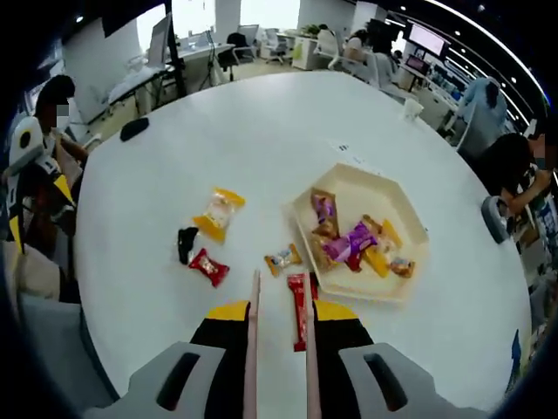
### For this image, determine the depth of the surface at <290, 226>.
The camera is 0.250 meters from the surface at <290, 226>.

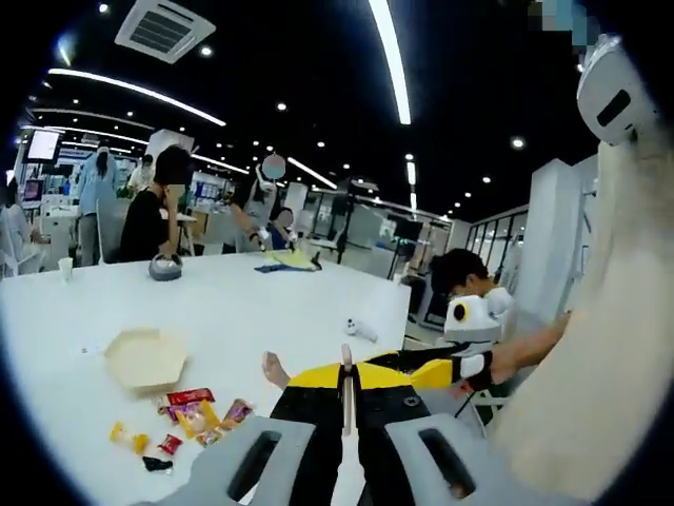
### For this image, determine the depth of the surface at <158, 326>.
The camera is 0.438 meters from the surface at <158, 326>.

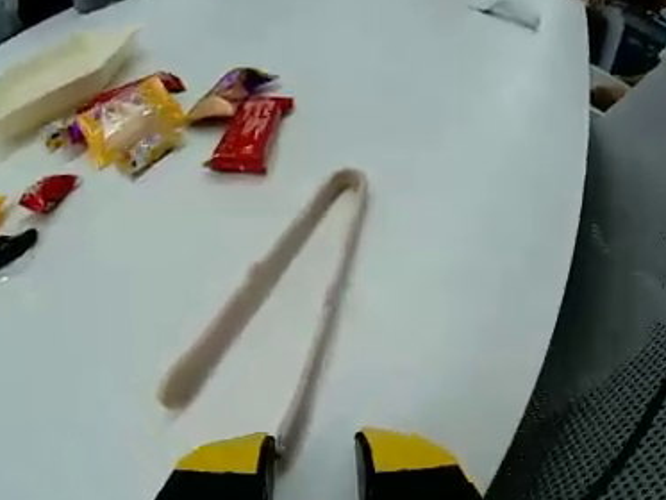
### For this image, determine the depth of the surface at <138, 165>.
The camera is 0.208 meters from the surface at <138, 165>.

